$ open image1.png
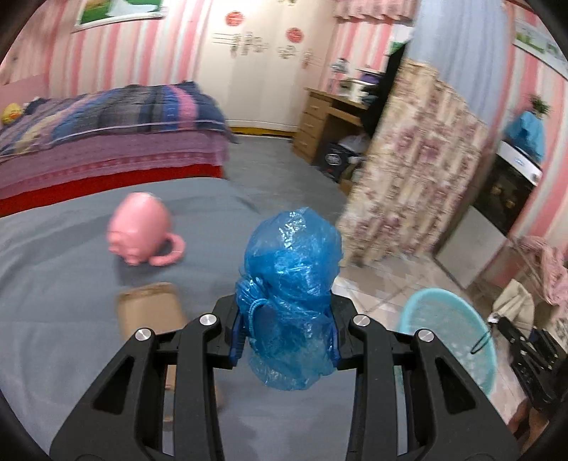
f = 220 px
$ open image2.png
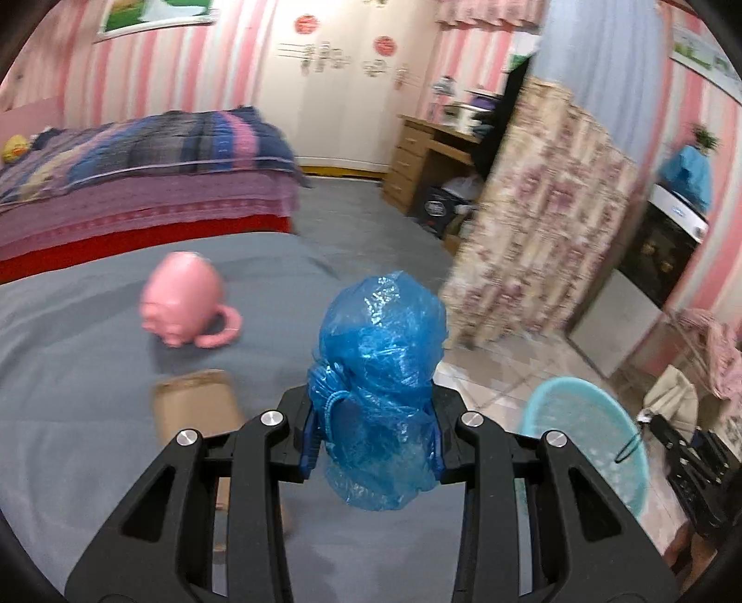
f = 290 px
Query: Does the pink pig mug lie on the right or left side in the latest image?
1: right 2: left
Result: 2: left
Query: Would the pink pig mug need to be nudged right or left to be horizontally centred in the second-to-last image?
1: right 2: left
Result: 1: right
